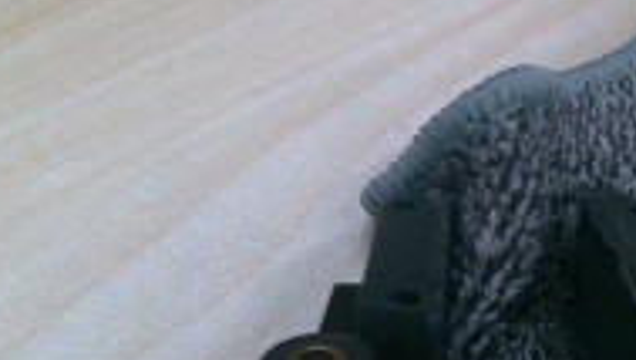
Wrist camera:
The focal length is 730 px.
* **depth to the spot at <112, 277> (metres):** 0.121
* **the spot at <284, 196> distance to camera (metres):** 0.124
* **the spot at <250, 247> distance from viewpoint (metres):** 0.121
* **the spot at <402, 45> z-depth (metres):** 0.137
* **distance from the spot at <402, 45> to the spot at <112, 277> (metres):** 0.064
* **camera proximity the spot at <567, 190> vs the spot at <196, 102>:** spot at <567, 190>
